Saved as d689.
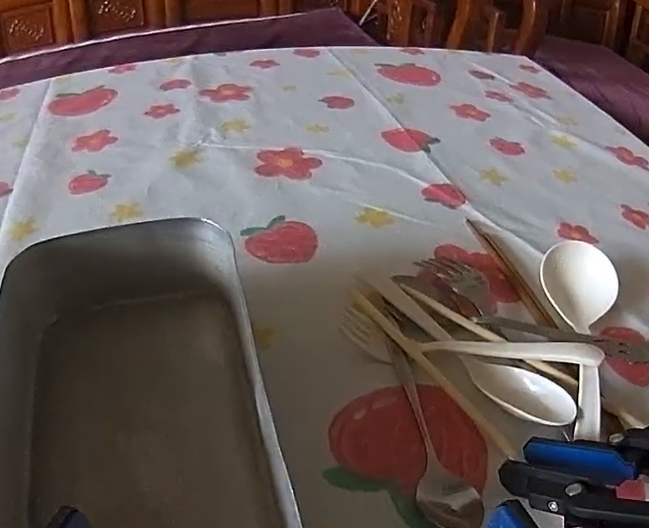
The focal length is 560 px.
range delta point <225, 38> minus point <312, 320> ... 767 mm
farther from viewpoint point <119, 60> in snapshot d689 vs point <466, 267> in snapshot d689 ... Point <119, 60> in snapshot d689
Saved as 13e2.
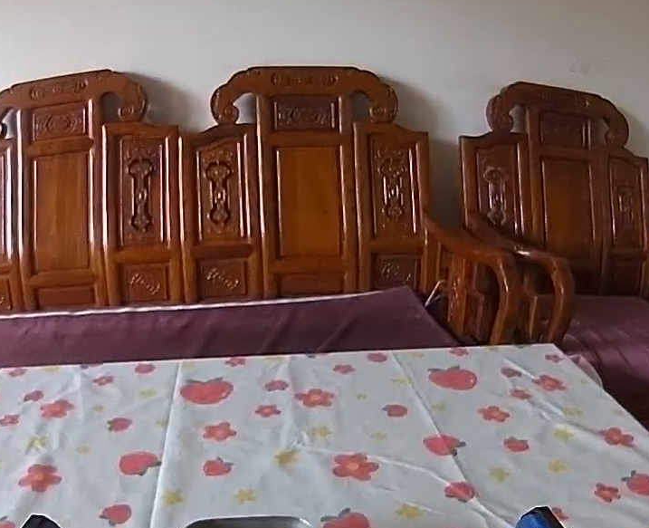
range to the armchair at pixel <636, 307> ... 1498 mm
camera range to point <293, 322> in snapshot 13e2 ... 1344 mm
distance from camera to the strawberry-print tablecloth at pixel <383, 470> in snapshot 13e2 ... 615 mm
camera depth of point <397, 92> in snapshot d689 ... 597 mm
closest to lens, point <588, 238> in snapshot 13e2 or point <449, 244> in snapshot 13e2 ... Point <449, 244> in snapshot 13e2
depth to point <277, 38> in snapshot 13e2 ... 1509 mm
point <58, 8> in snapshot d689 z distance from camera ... 1092 mm
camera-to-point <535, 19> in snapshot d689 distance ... 830 mm
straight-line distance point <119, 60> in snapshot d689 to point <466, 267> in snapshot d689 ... 909 mm
